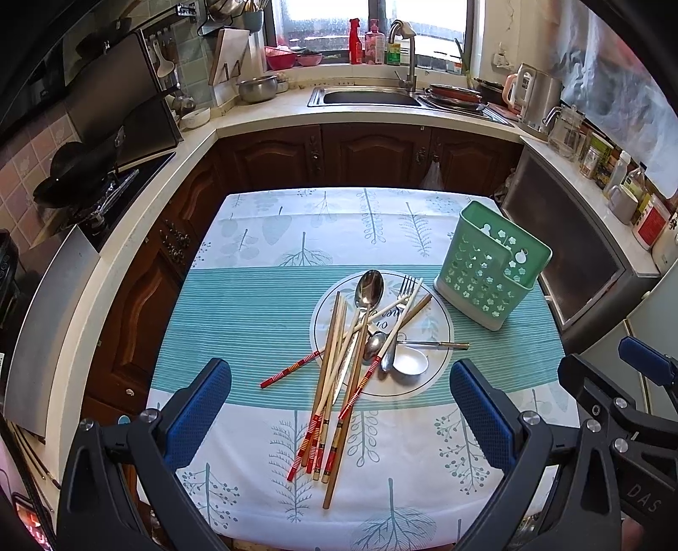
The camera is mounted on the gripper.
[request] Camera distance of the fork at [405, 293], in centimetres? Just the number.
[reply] 38.2
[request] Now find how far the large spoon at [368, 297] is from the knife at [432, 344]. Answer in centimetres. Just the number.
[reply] 11.1
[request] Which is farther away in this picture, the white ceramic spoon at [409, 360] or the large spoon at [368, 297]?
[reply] large spoon
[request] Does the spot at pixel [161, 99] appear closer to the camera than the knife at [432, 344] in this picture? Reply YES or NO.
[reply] NO
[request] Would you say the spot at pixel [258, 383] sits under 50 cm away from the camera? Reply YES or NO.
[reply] YES
